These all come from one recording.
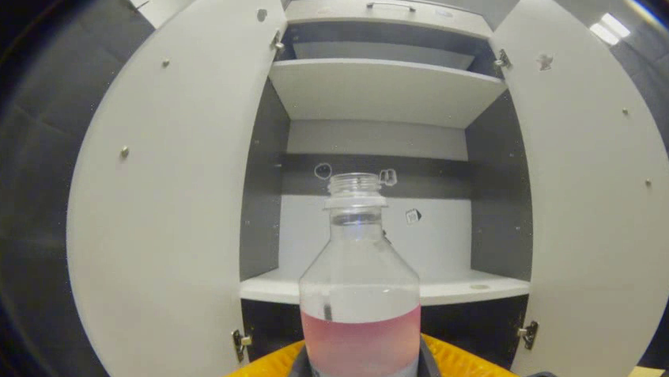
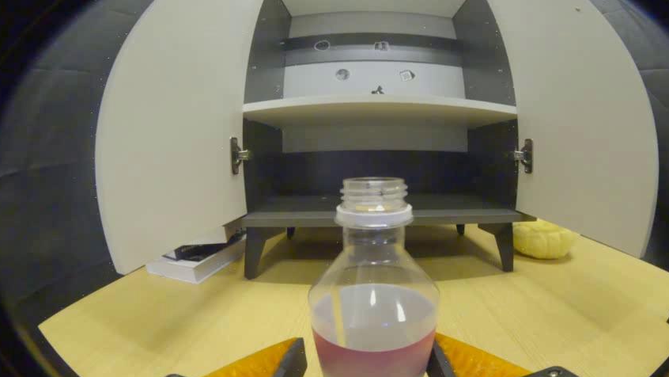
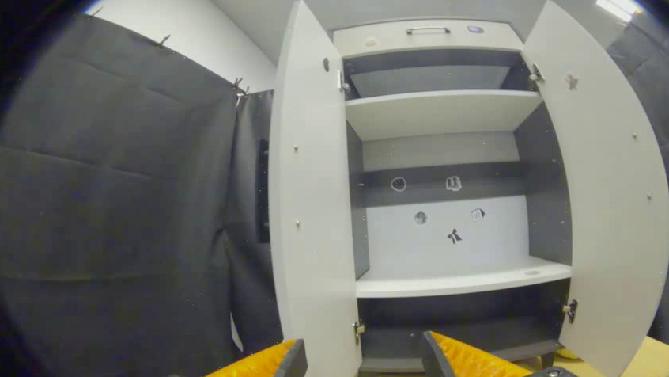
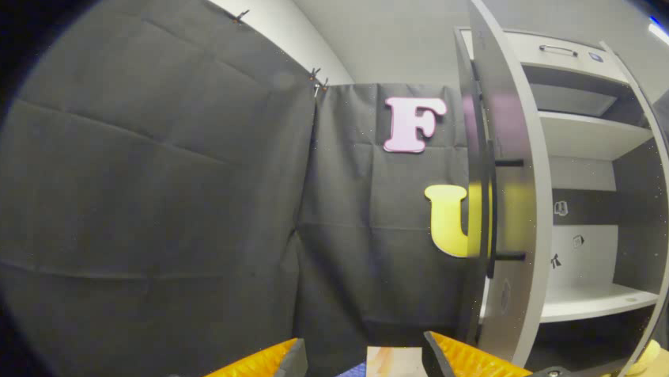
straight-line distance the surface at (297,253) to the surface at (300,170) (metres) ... 0.405
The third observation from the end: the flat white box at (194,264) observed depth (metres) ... 0.412
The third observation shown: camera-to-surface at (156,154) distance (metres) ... 0.802
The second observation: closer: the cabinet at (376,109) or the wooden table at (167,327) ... wooden table
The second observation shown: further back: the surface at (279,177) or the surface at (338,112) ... surface at (279,177)
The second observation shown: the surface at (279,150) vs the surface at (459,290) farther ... surface at (279,150)
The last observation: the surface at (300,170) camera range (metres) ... 1.114
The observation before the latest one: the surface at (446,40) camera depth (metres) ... 0.500
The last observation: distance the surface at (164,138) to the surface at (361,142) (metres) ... 0.827
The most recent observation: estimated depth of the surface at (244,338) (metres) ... 0.663
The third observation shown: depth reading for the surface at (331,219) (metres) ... 0.402
